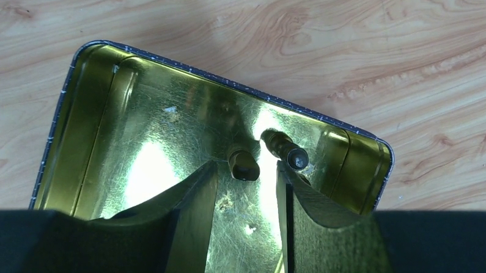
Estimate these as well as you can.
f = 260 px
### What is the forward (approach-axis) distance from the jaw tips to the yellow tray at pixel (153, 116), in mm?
38 millimeters

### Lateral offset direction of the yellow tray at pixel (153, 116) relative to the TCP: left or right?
left

